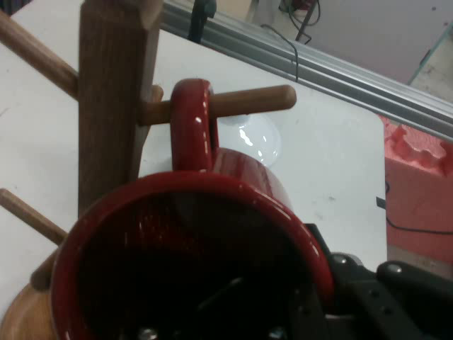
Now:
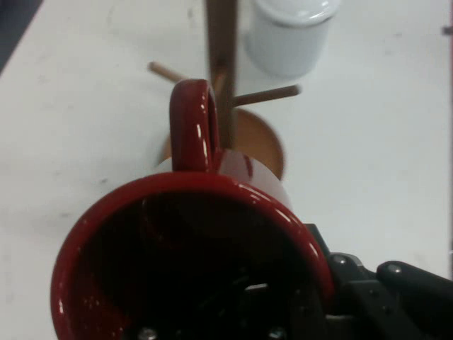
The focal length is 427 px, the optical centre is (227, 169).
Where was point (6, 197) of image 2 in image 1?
out of view
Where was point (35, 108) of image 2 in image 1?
out of view
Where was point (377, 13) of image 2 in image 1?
[310, 175]
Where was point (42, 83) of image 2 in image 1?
out of view
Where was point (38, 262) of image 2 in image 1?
out of view
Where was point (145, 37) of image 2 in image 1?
[35, 152]
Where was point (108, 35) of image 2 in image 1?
out of view
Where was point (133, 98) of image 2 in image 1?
out of view
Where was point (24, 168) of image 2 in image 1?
out of view
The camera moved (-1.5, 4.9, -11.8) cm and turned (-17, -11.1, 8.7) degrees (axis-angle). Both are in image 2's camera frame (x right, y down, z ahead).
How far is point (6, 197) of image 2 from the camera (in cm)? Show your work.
Same point in image 1: out of view, so can't triangulate
Depth by eye ≈ 50.9 cm
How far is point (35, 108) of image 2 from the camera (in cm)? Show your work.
Same point in image 1: out of view, so can't triangulate
Depth by eye ≈ 56.4 cm
